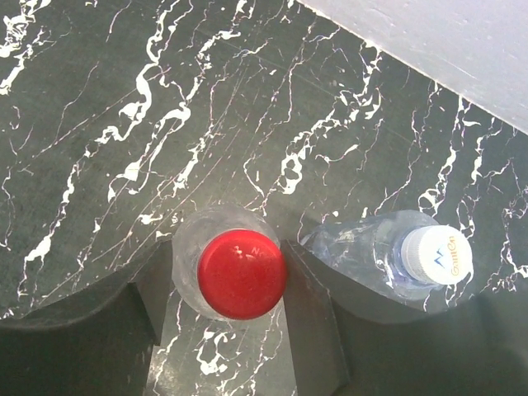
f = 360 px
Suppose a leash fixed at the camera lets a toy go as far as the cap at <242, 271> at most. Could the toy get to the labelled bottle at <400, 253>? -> no
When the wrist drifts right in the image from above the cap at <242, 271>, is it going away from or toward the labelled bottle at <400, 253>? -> toward
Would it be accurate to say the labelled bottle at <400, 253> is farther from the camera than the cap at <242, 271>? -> yes
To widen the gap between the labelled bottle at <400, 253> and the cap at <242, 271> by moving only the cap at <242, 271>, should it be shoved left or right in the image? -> left
